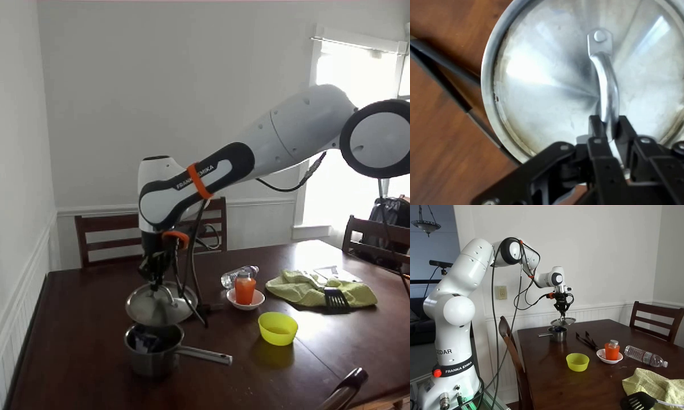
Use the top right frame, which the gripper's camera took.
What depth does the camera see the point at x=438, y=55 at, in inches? Roughly 13.4 in.
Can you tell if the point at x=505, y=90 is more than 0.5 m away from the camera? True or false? False
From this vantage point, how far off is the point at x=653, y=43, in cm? 18.0 cm from the camera.
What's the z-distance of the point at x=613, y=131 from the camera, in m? Maybe 0.157 m.
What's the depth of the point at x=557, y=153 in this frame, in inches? Estimated at 4.5 in.
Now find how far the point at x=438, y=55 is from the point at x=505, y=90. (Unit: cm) The distance is about 18.7 cm.
